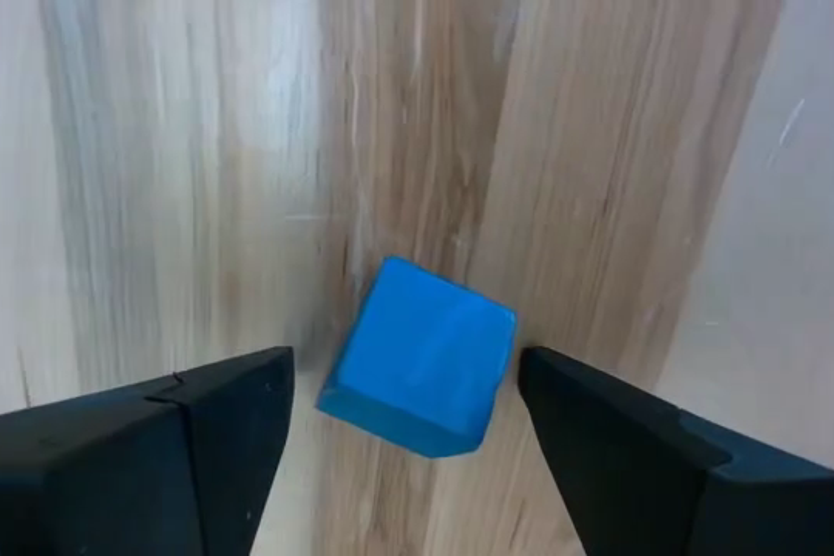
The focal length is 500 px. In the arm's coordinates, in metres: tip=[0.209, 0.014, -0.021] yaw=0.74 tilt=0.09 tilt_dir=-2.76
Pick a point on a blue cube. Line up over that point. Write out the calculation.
Blue cube: at (420, 359)
Going straight down, the gripper lands at: (411, 370)
Error right in the image ≈ 0.002 m
Error up in the image ≈ 0.012 m
Image right, in the arm's axes = (cos(yaw), sin(yaw)) = (cos(0.74), sin(0.74)) = (0.738, 0.674)
Image up, in the arm's axes = (-sin(yaw), cos(yaw)) = (-0.674, 0.738)
Move = error right × image right + error up × image up = 0.002 × (0.738, 0.674) + 0.012 × (-0.674, 0.738) = (-0.007, 0.010) m
Target = tip + move = (0.209, 0.014) + (-0.007, 0.010) = (0.202, 0.024) m
Length of the move = √((-0.007)² + 0.010²) = 0.012 m
Lined up before the move (within 0.02 m)? 0.012 < 0.02, so yes
